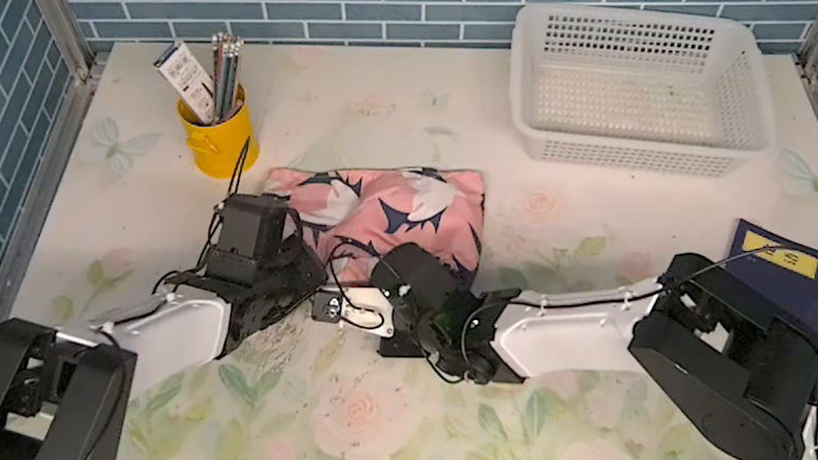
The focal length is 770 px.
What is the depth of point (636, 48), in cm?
118.0
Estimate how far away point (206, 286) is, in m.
0.696
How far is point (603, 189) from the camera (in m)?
1.073
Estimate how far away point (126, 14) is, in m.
1.210
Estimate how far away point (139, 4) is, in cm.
119.3
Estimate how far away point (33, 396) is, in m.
0.503
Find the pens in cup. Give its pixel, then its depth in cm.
(225, 51), 99.6 cm
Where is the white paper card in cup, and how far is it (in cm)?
(175, 63), 98.5 cm
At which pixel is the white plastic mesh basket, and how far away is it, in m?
(623, 91), 1.190 m
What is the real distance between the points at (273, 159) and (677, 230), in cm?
56.9
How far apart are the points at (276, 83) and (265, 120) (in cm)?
7.6
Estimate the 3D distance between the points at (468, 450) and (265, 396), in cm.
23.9
